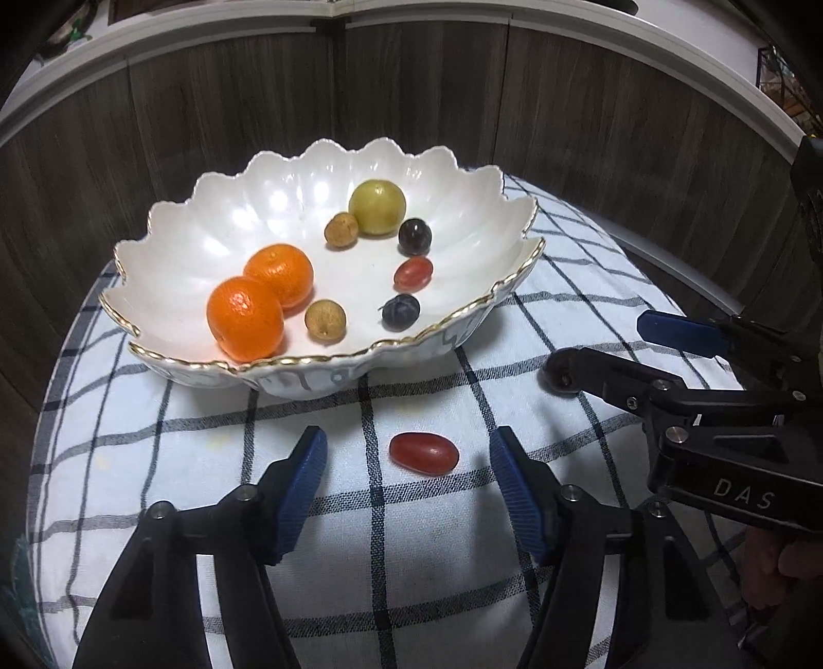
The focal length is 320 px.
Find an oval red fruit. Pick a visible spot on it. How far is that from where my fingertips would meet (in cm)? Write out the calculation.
Where the fingertips would meet: at (407, 432), depth ≈ 13.1 cm
Oval red fruit: at (418, 451), depth ≈ 12.7 cm
Forward = object depth − fingertip depth = 12.7 − 13.1 = -0.4 cm
Right of the fingertips ≈ 0.5 cm
Down from the fingertips ≈ 0.7 cm
Distance = √(forward² + right² + down²) = √((-0.4)² + 0.5² + 0.7²) = 0.9 cm
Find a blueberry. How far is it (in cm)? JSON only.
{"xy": [412, 235], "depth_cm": 21.8}
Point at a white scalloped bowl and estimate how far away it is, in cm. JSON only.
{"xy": [198, 242], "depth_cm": 20.7}
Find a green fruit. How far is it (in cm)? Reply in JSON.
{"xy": [378, 200], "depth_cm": 22.2}
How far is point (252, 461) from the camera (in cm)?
13.1
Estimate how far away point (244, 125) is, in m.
0.405
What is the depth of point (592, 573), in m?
0.045
